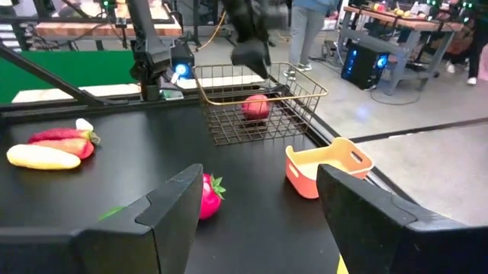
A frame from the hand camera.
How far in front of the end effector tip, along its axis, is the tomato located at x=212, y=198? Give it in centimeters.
21.9 cm.
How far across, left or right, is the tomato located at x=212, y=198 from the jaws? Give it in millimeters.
57 mm to the left.
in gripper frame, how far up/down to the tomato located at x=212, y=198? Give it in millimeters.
163 mm down.
